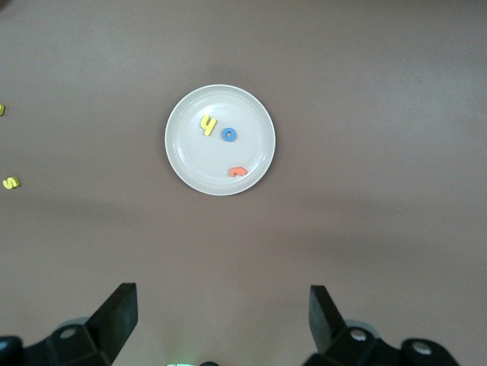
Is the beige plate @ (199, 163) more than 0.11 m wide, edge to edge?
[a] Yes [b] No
a
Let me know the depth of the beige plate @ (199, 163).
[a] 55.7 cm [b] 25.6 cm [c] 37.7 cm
a
